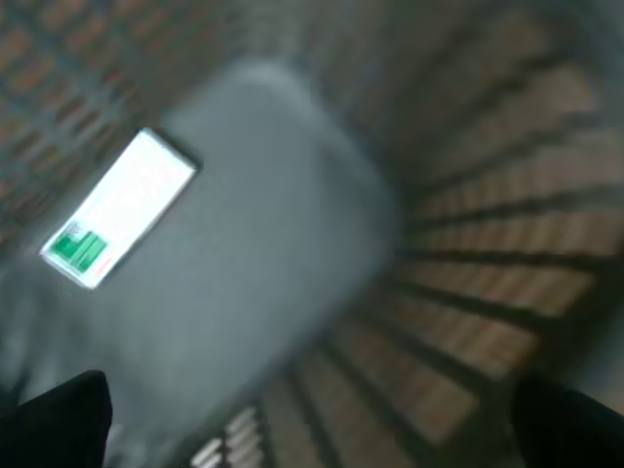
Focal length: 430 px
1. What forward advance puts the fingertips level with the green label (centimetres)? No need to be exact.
Approx. 25 cm.
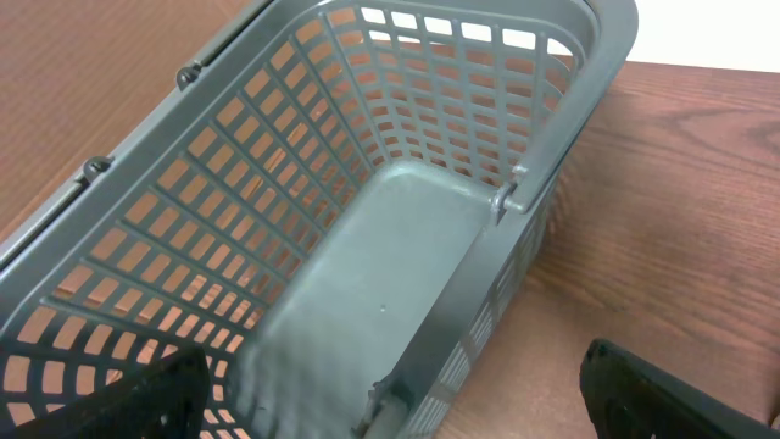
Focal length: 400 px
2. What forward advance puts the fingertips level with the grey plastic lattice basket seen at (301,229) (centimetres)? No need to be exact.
Approx. 33 cm.
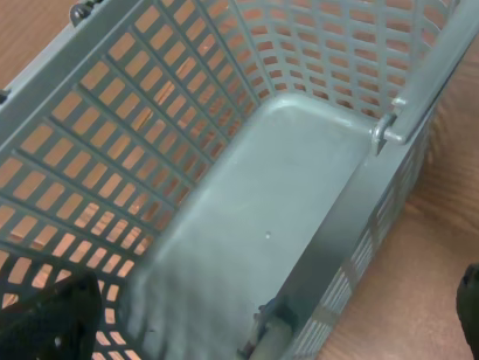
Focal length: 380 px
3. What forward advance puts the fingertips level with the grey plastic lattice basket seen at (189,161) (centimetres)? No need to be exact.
Approx. 33 cm.
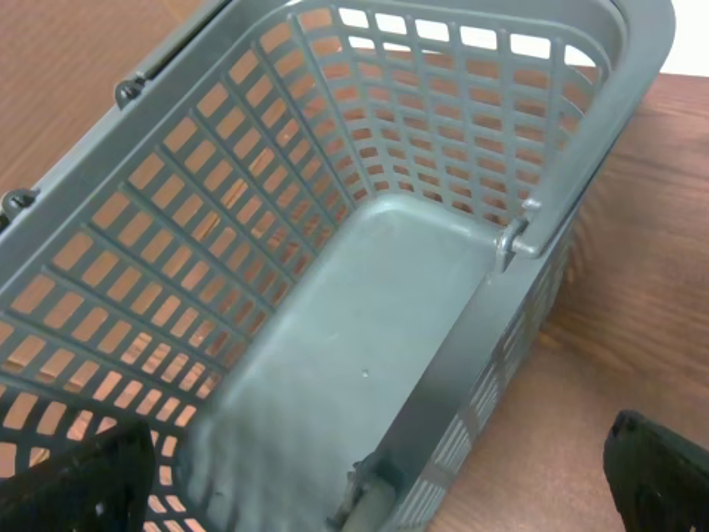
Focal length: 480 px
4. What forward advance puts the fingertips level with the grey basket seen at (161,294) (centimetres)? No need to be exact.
Approx. 26 cm.
